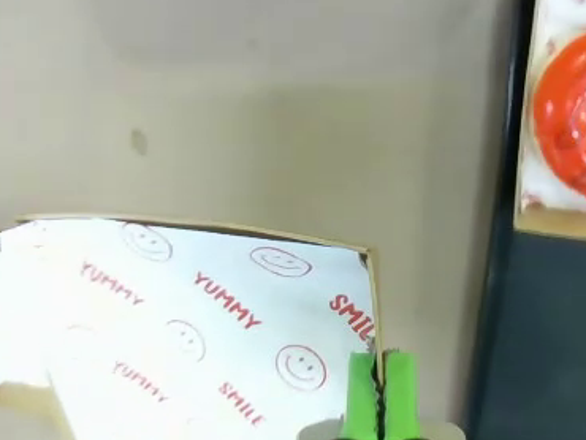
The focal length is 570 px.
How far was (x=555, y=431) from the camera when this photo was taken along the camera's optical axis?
1.238 feet

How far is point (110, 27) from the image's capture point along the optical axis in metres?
0.346

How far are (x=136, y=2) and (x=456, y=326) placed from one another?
0.296m

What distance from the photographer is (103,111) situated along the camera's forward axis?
0.364m

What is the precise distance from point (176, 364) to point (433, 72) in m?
0.229

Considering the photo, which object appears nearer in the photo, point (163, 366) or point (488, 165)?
point (163, 366)

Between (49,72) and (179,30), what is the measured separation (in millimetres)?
100

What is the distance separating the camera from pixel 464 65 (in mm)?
315

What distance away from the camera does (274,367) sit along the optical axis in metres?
0.163

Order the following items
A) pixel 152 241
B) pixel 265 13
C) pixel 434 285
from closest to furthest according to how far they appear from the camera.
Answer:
1. pixel 152 241
2. pixel 265 13
3. pixel 434 285

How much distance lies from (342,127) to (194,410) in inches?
8.26

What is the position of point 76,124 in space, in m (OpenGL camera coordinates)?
(-0.148, 0.065, -0.371)

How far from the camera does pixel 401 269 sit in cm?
36.2

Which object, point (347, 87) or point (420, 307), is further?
point (420, 307)

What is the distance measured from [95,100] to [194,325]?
0.248m

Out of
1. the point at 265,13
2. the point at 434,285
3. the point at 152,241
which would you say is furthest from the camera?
the point at 434,285

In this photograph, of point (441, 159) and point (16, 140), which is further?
point (16, 140)

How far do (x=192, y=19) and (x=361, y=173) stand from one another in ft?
0.463

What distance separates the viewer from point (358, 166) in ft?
1.135

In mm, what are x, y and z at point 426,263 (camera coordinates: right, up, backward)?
(85, -28, -358)

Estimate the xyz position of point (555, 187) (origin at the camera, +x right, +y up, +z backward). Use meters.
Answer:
(0.149, 0.019, -0.305)

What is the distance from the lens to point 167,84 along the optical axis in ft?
1.152

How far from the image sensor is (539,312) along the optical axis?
0.349 m
